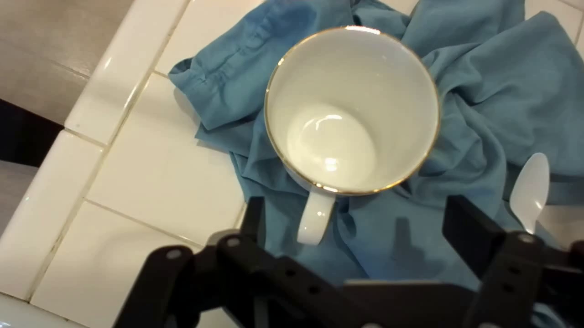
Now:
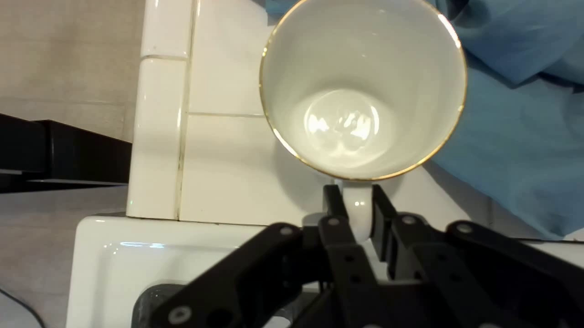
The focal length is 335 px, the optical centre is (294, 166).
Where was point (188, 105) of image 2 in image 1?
[87, 191]
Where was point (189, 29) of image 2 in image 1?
[119, 120]
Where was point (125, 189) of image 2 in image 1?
hidden
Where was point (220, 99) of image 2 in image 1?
[121, 197]
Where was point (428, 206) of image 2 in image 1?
out of view
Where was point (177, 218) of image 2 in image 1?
[28, 300]
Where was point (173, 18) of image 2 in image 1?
[108, 104]
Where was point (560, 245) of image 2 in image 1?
out of view
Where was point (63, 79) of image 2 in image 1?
[42, 32]
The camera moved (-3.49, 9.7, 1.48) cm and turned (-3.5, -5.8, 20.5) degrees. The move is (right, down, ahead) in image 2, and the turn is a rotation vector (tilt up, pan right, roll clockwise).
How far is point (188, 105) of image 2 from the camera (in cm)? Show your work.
Same point in image 1: (87, 191)
Lens distortion: small
With the camera's turn undone = (87, 191) rotated by (3.5, 5.8, -20.5) degrees = (149, 231)
Parallax in y = 231 − 105 = 126 px
Pixels from centre = 231 − 166 = 65 px
Depth = (focal length × move down − pixels from centre × move ahead) / parallax = (335 × 9.7 − 65 × 1.48) / 126 = (3249.5 − 96.2) / 126 = 3153.3 / 126 = 25.0 cm
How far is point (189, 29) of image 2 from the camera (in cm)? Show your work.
Same point in image 1: (119, 120)
Lens distortion: small
With the camera's turn undone = (119, 120) rotated by (3.5, 5.8, -20.5) degrees = (151, 158)
Parallax in y = 158 − 29 = 129 px
Pixels from centre = 158 − 166 = -8 px
Depth = (focal length × move down − pixels from centre × move ahead) / parallax = (335 × 9.7 − (-8) × 1.48) / 129 = (3249.5 − (-11.84)) / 129 = 3261.34 / 129 = 25.3 cm
